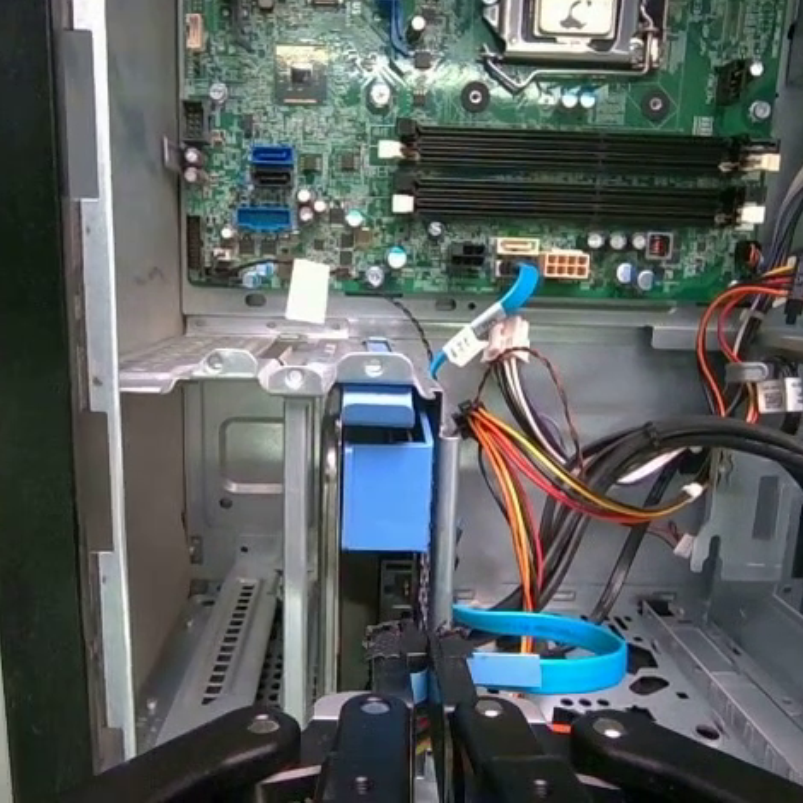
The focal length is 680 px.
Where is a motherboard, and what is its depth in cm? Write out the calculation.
Pixel: (421, 137)
Edges: (182, 133), (771, 143)
Apparent size = √((771 - 182)² + (143 - 133)²) = 589 px
True size ≈ 24.3 cm
Depth = focal length × true size / apparent size = 680 × 24.3 / 589 = 28.1 cm
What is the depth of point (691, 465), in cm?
30.8
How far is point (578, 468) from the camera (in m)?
0.28
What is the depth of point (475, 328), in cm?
24.8
